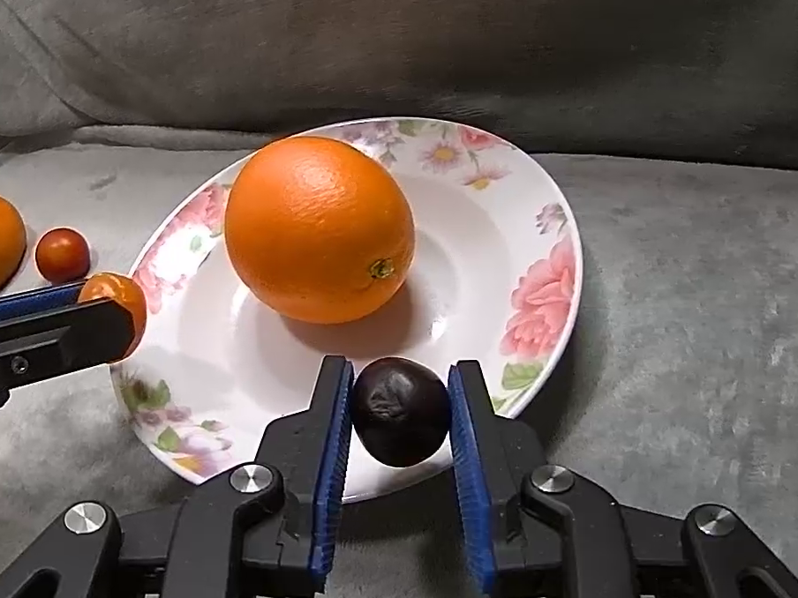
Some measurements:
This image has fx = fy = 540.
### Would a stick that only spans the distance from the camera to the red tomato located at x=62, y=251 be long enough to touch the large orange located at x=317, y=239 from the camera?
yes

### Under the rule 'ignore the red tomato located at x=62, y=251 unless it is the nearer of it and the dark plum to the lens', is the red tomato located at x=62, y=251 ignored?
yes

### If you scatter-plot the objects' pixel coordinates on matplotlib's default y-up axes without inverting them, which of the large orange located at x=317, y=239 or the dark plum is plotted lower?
the large orange

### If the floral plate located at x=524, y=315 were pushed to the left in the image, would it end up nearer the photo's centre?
yes

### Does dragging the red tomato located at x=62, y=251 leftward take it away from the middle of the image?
yes

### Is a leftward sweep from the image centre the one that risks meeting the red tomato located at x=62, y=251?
yes

